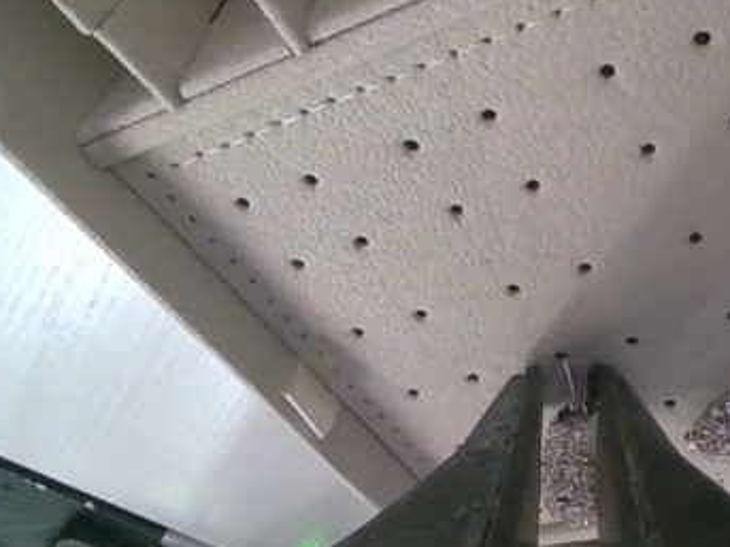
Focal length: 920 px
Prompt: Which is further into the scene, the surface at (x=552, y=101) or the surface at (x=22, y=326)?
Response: the surface at (x=22, y=326)

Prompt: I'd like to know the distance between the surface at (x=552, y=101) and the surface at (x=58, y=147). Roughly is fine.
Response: around 7 cm

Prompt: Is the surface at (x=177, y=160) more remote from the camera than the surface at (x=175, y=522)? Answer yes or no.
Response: no

